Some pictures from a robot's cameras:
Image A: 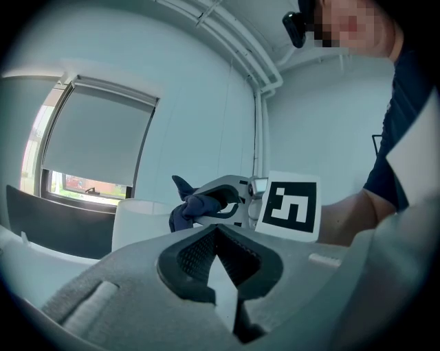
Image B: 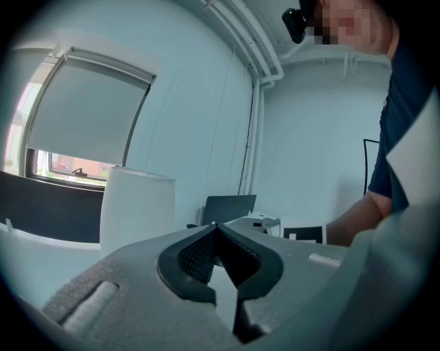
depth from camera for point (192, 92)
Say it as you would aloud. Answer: Twenty-four inches
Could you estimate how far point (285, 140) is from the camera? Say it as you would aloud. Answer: Forty-four inches
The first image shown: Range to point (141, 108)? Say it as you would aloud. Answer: Twenty-two inches
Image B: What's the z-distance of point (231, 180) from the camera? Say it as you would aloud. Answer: Forty-one inches
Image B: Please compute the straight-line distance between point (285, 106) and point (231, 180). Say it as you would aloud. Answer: Fifty-one inches
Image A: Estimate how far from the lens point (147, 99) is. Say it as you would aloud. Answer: Twenty-two inches
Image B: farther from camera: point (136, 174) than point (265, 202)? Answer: No
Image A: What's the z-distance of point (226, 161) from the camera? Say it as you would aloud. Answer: Thirty-four inches
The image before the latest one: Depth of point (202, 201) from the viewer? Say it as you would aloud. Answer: Seven inches
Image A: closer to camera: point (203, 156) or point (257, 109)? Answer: Point (203, 156)
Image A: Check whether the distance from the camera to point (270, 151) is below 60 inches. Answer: Yes
